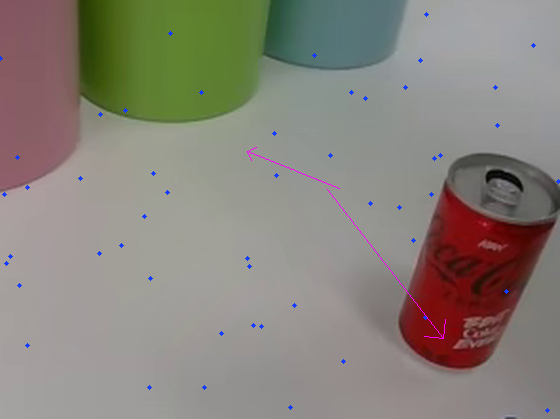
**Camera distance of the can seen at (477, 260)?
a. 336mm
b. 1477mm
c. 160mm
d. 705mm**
a. 336mm

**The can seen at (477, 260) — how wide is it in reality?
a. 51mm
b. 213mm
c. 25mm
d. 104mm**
a. 51mm

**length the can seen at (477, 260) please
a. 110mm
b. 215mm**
a. 110mm

